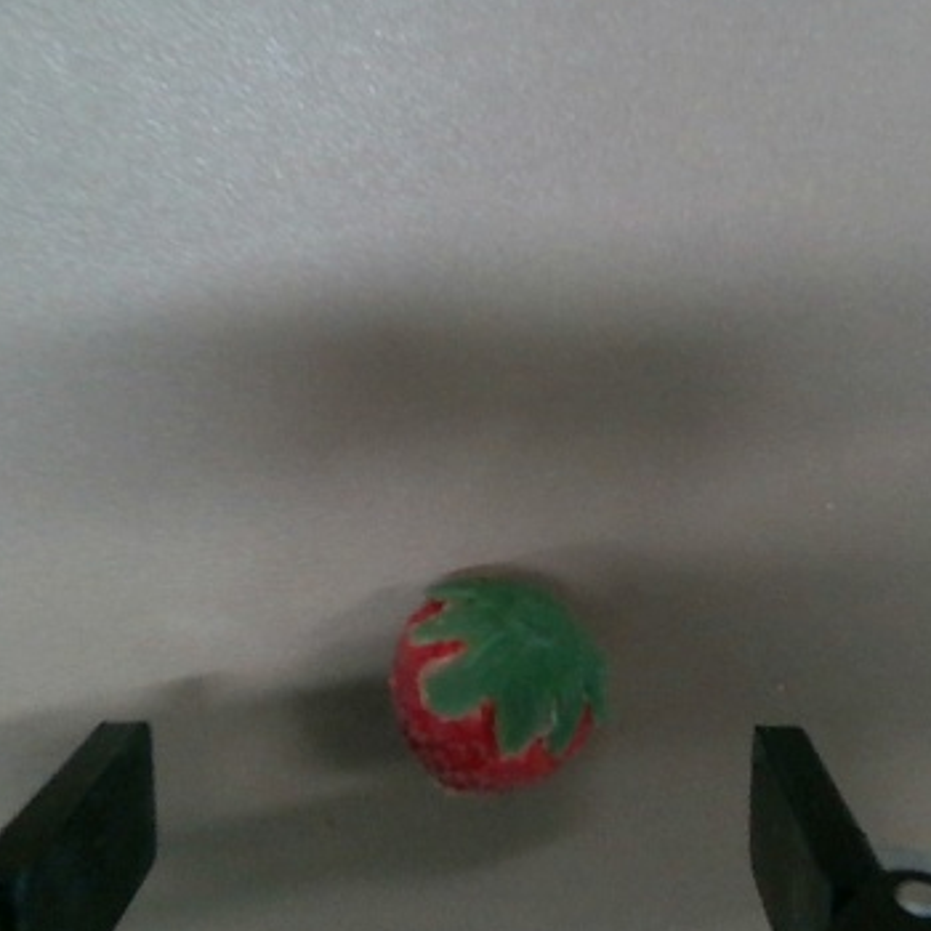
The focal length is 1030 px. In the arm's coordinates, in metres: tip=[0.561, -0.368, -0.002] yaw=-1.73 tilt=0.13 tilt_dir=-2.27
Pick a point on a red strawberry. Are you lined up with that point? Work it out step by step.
Red strawberry: at (496, 668)
Where the gripper would land: (454, 749)
Gap right in the image ≈ 0.006 m
Gap up in the image ≈ 0.021 m
Image right, in the arm's axes = (cos(yaw), sin(yaw)) = (cos(-1.73), sin(-1.73)) = (-0.159, -0.987)
Image up, in the arm's axes = (-sin(yaw), cos(yaw)) = (0.987, -0.159)
Move = gap right · image right + gap up · image up = 0.006 · (-0.159, -0.987) + 0.021 · (0.987, -0.159) = (0.020, -0.009) m
New position = tip + move = (0.561, -0.368) + (0.020, -0.009) = (0.581, -0.377) m
Distance to move = √(0.020² + (-0.009)²) = 0.022 m
Lined up (within 0.02 m)? 0.022 ≥ 0.02, so no
